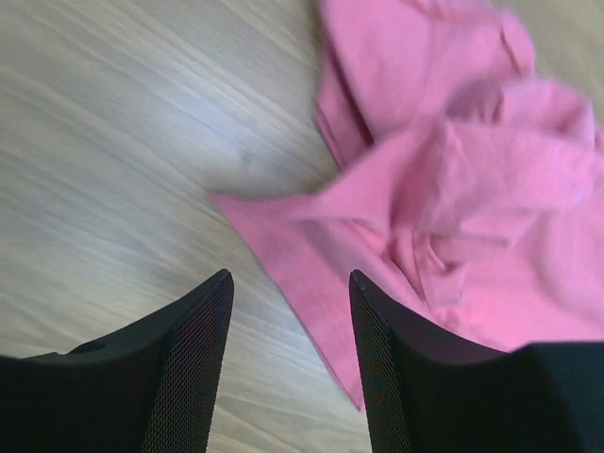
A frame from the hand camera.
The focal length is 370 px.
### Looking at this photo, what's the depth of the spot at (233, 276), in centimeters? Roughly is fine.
Approximately 24 centimeters.

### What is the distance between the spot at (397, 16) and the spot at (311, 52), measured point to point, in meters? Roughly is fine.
Approximately 0.06 meters.

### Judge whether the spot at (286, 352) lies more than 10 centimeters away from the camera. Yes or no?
Yes.

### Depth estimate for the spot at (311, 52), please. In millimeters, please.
Approximately 229 millimeters.

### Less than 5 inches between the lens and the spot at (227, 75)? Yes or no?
No.

